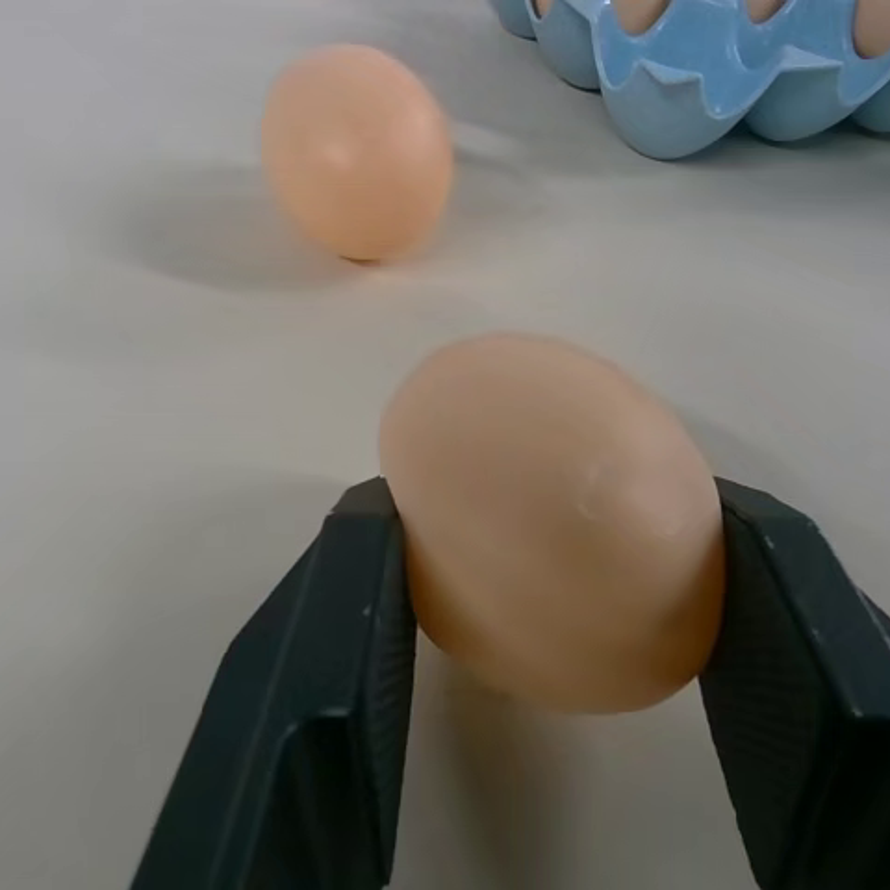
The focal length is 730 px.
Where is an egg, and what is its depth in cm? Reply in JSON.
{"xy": [559, 505], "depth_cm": 7.5}
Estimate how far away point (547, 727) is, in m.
0.083
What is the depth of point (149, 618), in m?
0.092
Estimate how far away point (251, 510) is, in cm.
10.2
